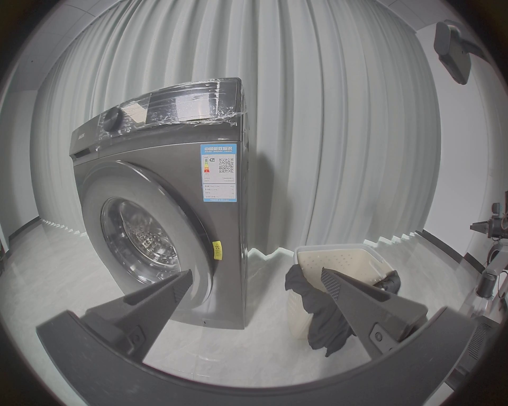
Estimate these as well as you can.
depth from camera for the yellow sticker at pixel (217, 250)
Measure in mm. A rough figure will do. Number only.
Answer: 307
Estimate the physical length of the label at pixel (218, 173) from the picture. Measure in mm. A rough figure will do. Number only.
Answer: 109
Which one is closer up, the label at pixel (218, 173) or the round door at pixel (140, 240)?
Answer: label
